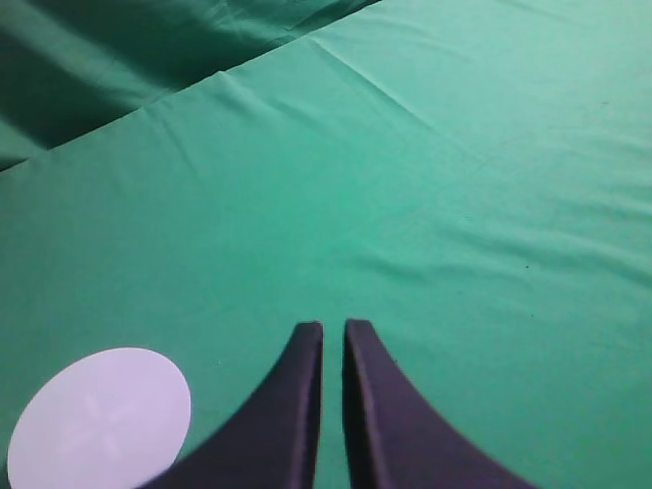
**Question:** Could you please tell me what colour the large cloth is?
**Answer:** Green, slightly teal

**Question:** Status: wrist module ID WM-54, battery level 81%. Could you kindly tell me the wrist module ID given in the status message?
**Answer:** The wrist module ID is WM-54.

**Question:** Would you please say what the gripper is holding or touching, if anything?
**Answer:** The gripper doesn't appear to be holding anything.

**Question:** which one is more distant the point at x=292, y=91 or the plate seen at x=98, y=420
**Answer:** The point at x=292, y=91.

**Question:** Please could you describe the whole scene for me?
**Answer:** A large green cloth with soft creases fills most of the view. A round, pale plate is partly visible at the lower left, cut off by the edge of the photo. Two dark gripper fingers reach in from the bottom.

